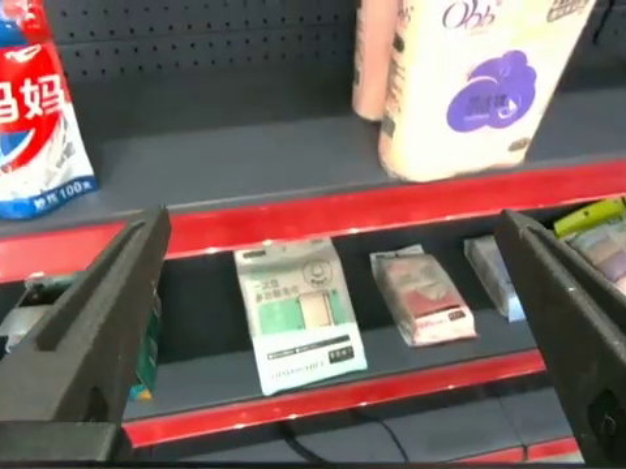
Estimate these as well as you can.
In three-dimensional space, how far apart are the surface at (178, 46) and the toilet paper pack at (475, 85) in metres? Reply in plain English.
distance from the surface at (178, 46) to the toilet paper pack at (475, 85) is roughly 0.387 m
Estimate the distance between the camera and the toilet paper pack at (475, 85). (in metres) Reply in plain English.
The image puts the toilet paper pack at (475, 85) at a depth of 0.361 m.
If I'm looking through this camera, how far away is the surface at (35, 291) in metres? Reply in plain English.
Measured from the camera, the surface at (35, 291) is 0.556 m away.
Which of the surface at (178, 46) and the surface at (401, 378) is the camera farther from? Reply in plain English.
Between the surface at (178, 46) and the surface at (401, 378), the object deeper in the scene is the surface at (401, 378).
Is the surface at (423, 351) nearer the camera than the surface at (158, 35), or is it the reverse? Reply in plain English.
Between the surface at (423, 351) and the surface at (158, 35), the one more in the foreground is the surface at (158, 35).
